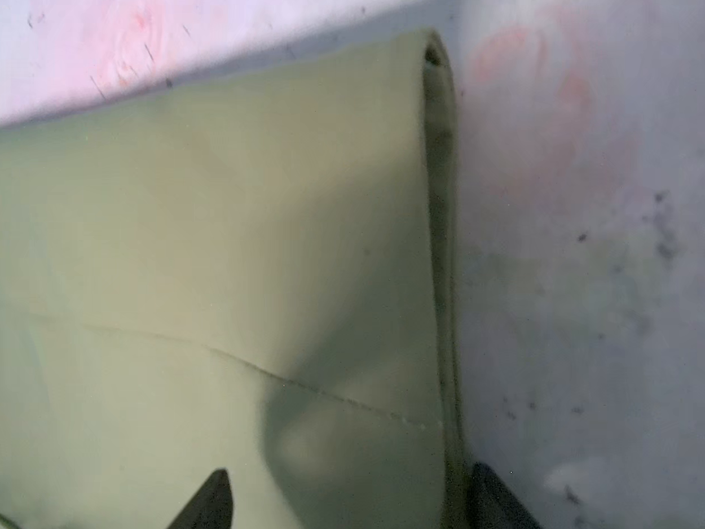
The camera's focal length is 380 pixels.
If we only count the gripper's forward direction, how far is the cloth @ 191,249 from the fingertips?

0.046 m

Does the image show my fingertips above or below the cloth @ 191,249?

below

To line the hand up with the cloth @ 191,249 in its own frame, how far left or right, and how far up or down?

left by 0.048 m, then up by 0.038 m

